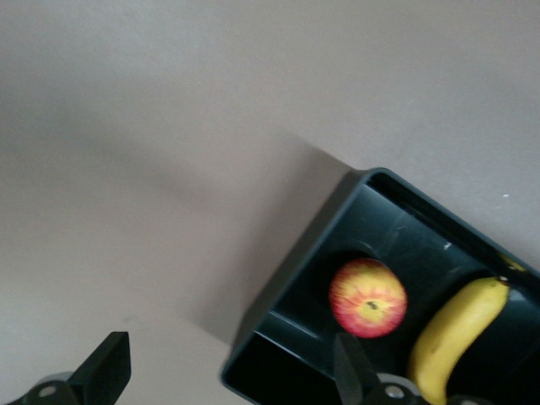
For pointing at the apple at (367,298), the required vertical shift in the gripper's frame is down.
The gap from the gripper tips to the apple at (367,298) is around 199 millimeters.
